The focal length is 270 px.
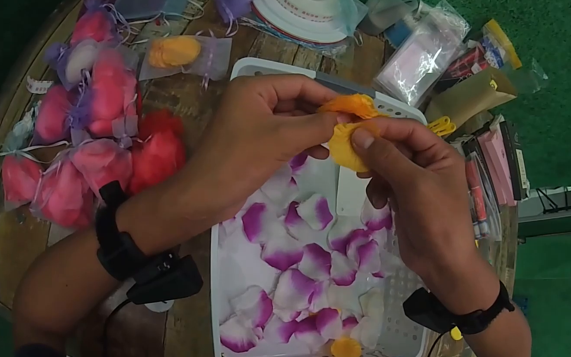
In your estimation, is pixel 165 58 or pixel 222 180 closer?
pixel 222 180

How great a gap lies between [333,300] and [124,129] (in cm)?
30.5

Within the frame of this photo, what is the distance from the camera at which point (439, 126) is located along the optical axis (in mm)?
291

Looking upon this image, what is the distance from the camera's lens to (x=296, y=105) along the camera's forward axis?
215 millimetres

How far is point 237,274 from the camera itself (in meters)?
0.276

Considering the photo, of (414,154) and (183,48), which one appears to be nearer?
(414,154)

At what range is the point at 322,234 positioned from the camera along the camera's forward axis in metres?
0.322

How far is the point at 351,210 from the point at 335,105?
0.632 feet

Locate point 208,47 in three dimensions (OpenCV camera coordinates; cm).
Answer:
(-10.4, -16.8, 30.6)

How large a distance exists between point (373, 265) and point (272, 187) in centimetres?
17.0

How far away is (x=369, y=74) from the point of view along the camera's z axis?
424 mm

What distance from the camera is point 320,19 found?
38.2 centimetres

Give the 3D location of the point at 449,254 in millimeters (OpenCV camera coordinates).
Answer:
(112, 52, 153)

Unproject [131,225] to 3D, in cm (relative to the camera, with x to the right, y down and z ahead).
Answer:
(-10.5, 3.0, 15.8)

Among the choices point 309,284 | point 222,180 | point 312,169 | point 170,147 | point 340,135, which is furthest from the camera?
point 312,169

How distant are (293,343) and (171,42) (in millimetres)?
404

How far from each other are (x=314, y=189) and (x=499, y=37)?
0.501m

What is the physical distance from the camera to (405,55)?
1.321 ft

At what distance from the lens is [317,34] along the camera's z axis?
38.9cm

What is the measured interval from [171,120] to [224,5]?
20.0cm

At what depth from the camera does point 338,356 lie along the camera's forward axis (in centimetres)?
26.5

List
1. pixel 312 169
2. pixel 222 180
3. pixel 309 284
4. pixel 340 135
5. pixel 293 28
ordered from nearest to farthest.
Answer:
pixel 222 180 < pixel 340 135 < pixel 309 284 < pixel 312 169 < pixel 293 28

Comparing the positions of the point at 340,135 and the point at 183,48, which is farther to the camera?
the point at 183,48
